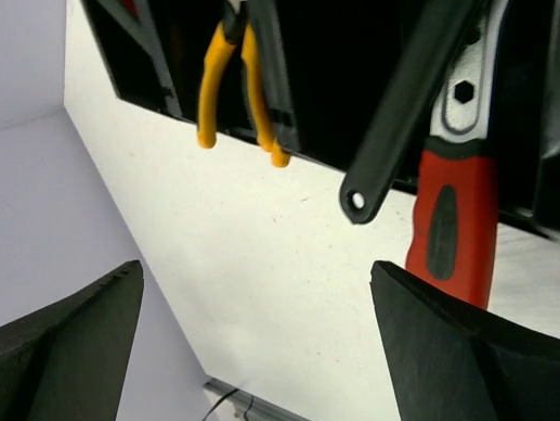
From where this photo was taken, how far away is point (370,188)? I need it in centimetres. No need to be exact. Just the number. 19
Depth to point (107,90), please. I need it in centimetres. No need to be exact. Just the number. 65
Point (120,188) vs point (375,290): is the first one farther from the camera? yes
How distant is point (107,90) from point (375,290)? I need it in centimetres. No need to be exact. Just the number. 62
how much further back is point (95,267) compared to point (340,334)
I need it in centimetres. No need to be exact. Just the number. 55
